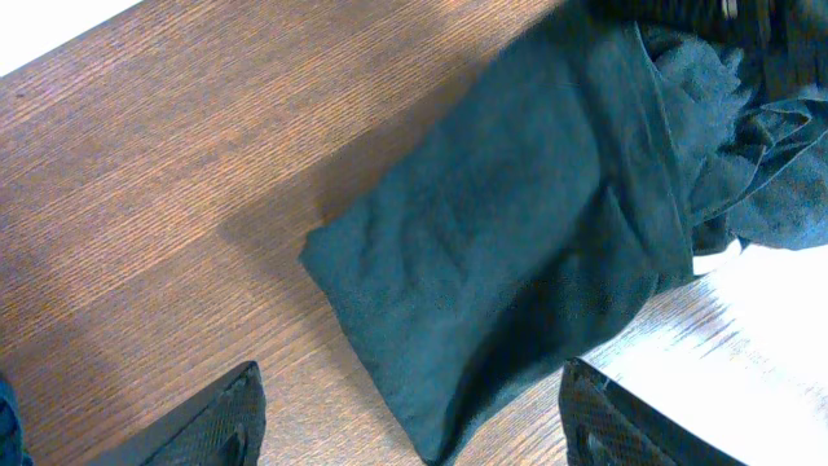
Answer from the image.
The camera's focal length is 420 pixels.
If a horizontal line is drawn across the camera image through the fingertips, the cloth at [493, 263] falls above it.
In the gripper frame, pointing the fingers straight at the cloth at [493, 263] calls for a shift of 0.050 m to the right and 0.063 m down.
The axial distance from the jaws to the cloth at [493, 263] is 0.162 m.
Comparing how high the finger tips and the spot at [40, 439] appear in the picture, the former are higher.
